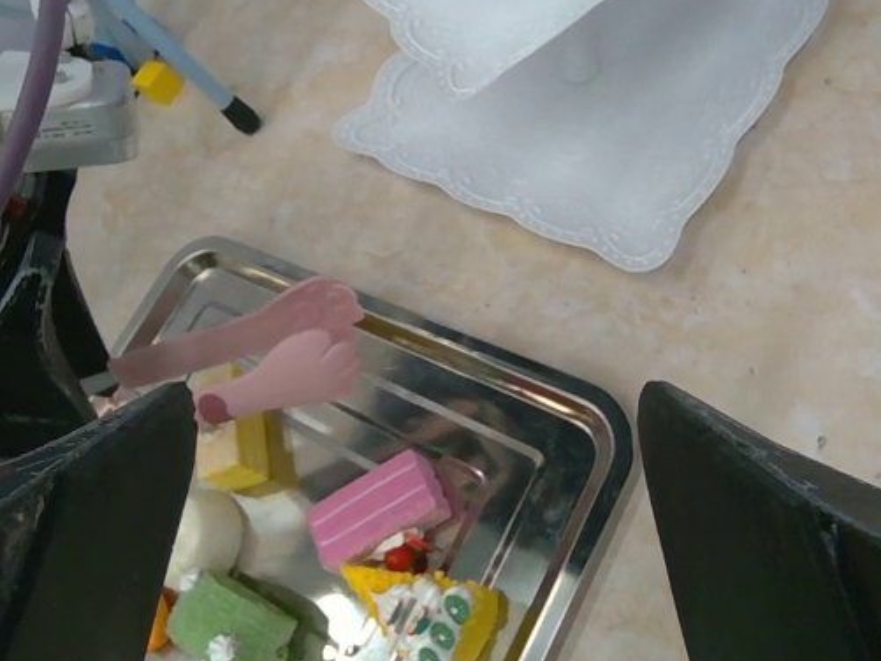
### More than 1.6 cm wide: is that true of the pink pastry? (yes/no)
yes

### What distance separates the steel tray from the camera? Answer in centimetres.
around 39.3 cm

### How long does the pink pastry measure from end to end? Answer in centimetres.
around 6.9 cm

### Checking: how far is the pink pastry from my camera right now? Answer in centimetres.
around 37.3 cm

